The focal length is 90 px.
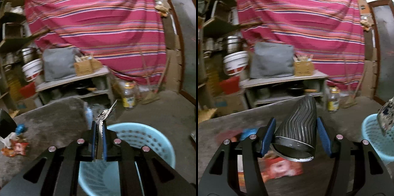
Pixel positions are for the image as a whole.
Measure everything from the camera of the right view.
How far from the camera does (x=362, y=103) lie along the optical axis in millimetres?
1281

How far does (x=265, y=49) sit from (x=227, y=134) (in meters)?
0.768

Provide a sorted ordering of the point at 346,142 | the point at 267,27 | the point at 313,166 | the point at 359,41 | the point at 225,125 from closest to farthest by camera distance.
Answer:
1. the point at 346,142
2. the point at 313,166
3. the point at 225,125
4. the point at 267,27
5. the point at 359,41

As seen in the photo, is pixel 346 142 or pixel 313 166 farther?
pixel 313 166

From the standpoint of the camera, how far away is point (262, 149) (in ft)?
0.208

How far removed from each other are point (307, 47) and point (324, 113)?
3.068ft

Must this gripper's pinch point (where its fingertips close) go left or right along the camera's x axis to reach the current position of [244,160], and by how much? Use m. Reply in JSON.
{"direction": "left", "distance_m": 0.034}

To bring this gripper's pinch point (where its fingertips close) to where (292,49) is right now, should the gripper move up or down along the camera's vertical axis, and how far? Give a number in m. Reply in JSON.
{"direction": "up", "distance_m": 0.470}

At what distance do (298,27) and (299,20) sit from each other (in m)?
0.104

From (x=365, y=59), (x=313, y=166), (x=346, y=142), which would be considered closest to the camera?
(x=346, y=142)

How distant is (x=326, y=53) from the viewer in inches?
43.14

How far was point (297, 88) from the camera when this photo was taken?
85.0 cm

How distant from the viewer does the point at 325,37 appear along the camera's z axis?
3.287ft

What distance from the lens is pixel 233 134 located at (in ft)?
0.967

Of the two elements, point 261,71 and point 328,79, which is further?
point 328,79

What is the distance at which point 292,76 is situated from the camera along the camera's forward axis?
0.842m

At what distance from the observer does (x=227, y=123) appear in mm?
351

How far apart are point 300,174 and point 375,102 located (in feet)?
5.777

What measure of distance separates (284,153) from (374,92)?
73.31 inches

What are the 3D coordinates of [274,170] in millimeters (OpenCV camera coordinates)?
(-51, 171, 165)

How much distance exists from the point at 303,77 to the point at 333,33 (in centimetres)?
88.7

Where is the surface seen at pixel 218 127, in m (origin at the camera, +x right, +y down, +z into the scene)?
(-0.374, 0.148, 0.318)

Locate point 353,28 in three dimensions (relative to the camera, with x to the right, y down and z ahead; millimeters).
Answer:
(926, -1093, 951)

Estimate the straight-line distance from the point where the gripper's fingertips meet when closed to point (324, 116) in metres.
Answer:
0.265

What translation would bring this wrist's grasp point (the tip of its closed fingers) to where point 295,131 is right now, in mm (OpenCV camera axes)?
(-1, 2, -38)

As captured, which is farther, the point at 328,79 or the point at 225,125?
the point at 328,79

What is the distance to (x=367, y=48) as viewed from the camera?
1.108 meters
